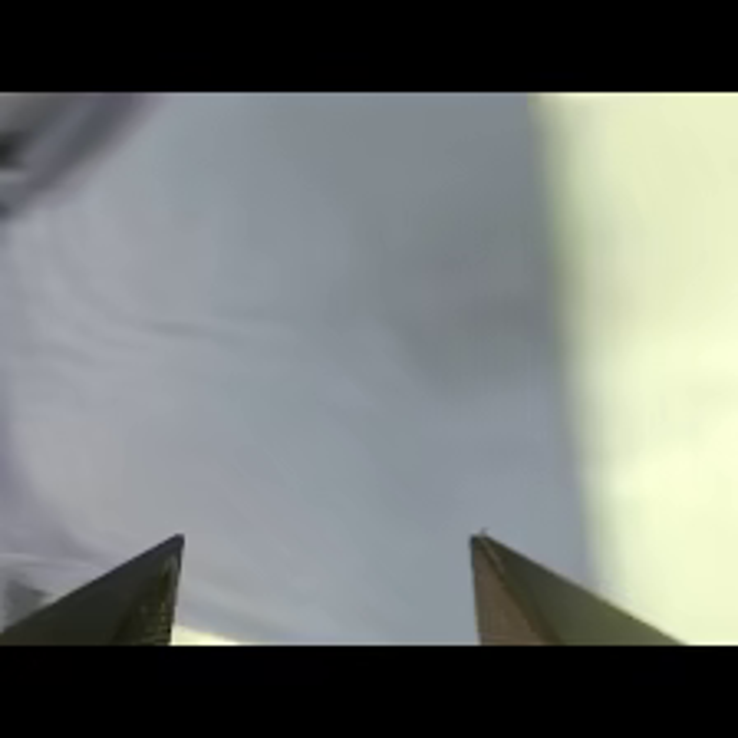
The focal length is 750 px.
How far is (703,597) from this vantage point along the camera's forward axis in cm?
23.5

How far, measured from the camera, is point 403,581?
313mm

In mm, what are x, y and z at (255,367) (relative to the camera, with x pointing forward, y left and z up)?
(330, 28, 19)

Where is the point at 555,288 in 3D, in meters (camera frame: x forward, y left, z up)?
(0.232, -0.072, 0.037)

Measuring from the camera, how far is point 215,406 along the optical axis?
1.165 feet

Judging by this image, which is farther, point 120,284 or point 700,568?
point 120,284

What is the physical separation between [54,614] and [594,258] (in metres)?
0.17

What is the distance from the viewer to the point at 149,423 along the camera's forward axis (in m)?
0.40

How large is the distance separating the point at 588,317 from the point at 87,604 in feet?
0.54

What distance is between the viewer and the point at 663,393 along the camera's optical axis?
222 millimetres

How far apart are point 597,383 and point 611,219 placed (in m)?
0.05

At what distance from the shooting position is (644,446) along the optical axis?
231 millimetres

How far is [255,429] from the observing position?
0.34m

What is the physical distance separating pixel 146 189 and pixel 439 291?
15.5 cm

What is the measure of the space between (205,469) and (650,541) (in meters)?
0.21

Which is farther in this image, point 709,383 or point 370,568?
point 370,568

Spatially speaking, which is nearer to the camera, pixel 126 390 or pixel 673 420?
pixel 673 420

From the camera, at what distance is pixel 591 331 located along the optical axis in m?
0.23

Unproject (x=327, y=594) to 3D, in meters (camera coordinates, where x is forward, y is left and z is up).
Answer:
(0.347, -0.003, -0.085)

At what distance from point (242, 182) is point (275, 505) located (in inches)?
5.66

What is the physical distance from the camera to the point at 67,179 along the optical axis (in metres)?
0.37
